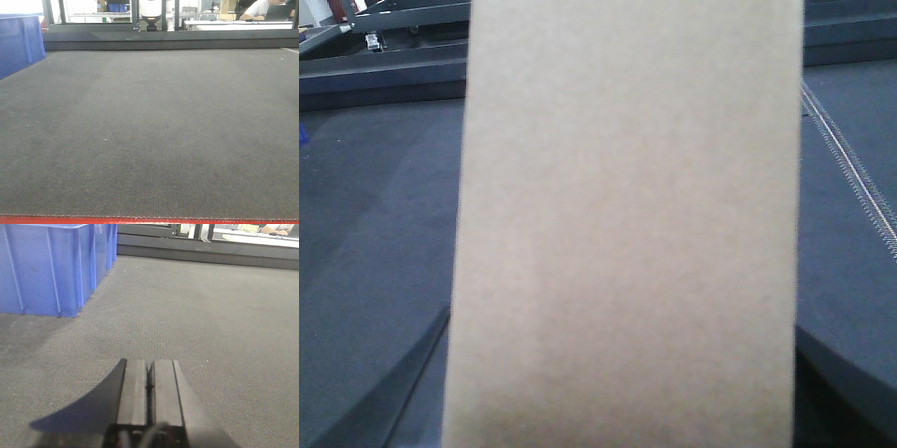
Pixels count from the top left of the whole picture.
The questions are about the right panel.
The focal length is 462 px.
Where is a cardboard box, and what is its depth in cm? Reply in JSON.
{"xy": [625, 224], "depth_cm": 7.7}
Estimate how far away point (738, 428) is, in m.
0.074
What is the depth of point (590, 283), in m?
0.077
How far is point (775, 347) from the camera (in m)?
0.076
